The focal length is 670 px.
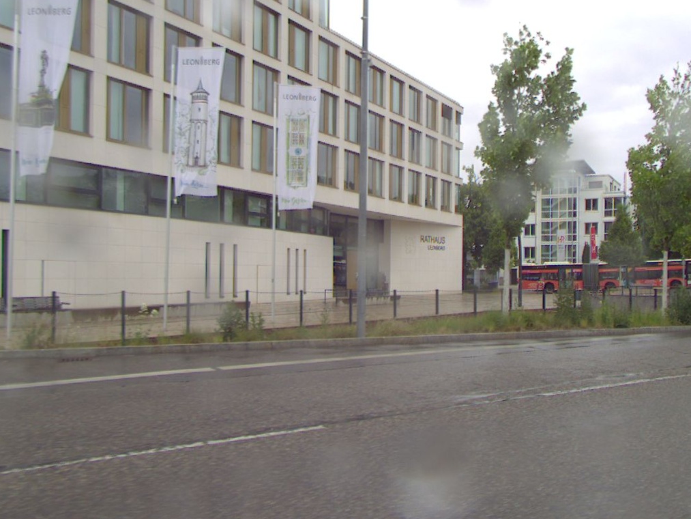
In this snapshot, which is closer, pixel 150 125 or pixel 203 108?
pixel 203 108

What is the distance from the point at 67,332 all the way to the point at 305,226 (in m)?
33.3

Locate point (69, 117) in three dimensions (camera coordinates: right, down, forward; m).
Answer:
(-11.41, -5.61, 27.85)

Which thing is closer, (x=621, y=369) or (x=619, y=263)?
(x=621, y=369)

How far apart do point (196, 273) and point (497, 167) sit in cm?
2263

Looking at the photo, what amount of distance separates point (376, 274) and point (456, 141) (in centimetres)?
1668

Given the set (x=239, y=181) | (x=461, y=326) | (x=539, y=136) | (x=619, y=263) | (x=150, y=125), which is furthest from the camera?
(x=619, y=263)

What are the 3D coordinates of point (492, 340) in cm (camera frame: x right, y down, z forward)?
(260, 138, 1189)

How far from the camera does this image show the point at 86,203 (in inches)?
1115

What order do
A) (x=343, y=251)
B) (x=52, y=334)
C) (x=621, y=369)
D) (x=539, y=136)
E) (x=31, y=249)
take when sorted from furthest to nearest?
(x=343, y=251) > (x=31, y=249) > (x=539, y=136) > (x=52, y=334) > (x=621, y=369)

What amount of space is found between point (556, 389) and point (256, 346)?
579 centimetres

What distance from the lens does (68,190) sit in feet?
92.4

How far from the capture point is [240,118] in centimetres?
3679

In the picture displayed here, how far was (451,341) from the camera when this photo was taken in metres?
11.8

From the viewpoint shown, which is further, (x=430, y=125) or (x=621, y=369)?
(x=430, y=125)

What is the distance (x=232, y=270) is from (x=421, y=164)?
81.7 ft

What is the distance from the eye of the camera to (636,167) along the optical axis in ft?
58.2

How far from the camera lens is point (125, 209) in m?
30.1

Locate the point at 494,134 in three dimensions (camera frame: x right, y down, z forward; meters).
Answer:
(3.24, -2.60, 14.59)

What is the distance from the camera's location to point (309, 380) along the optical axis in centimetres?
801

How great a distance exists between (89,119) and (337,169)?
64.4 feet

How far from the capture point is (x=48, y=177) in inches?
1074

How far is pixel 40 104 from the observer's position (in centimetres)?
1524
